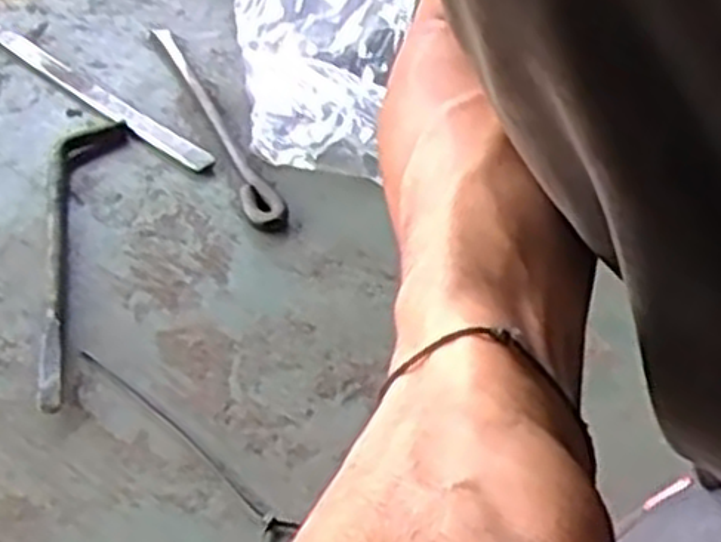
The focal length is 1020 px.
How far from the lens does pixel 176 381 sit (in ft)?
1.90

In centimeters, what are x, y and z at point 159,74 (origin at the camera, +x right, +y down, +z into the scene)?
(-16.8, -16.4, 84.2)

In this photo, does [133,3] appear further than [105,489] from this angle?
Yes

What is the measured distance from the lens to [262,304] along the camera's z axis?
24.86 inches

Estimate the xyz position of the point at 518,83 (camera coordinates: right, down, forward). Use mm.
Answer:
(36, -43, 235)

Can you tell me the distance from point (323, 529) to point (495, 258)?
4.19 inches

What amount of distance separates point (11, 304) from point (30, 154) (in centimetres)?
16.7

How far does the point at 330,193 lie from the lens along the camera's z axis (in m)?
0.71

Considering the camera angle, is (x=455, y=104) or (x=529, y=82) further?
(x=455, y=104)

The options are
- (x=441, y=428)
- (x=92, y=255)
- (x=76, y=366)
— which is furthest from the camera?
(x=92, y=255)

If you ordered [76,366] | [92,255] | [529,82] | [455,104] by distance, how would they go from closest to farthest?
[529,82], [455,104], [76,366], [92,255]

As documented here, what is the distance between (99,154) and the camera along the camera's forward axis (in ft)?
2.44

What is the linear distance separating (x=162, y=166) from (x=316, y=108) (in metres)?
0.12

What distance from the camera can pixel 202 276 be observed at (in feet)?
2.13

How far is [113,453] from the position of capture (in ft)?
1.77

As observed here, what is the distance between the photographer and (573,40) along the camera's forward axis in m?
0.21

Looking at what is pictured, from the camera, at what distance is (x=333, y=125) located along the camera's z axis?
728mm

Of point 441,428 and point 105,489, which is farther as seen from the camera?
point 105,489

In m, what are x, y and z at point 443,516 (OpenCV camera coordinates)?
(0.014, 0.040, 0.171)

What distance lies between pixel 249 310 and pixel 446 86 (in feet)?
0.96

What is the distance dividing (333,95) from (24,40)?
12.25 inches

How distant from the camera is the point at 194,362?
59.1cm

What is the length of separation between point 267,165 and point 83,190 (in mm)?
130
